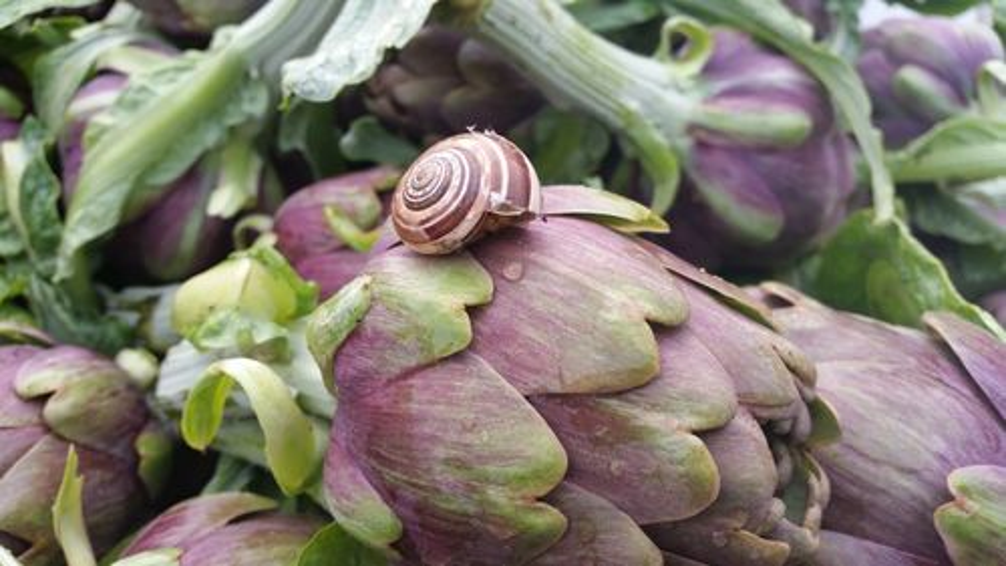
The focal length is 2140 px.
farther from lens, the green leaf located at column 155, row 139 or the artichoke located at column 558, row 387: green leaf
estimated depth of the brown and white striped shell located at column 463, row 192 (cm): 36
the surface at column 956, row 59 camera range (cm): 54
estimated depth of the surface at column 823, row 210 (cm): 49
